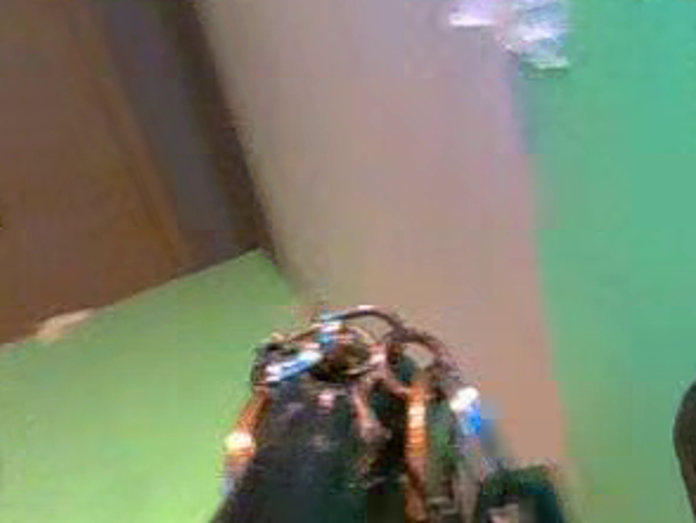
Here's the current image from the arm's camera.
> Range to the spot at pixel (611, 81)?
10.1 inches.
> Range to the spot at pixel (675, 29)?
8.7 inches.
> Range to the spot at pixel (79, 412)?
38.2 inches.
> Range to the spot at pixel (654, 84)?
9.3 inches.
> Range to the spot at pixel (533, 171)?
13.1 inches.
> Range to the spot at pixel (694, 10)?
8.3 inches.
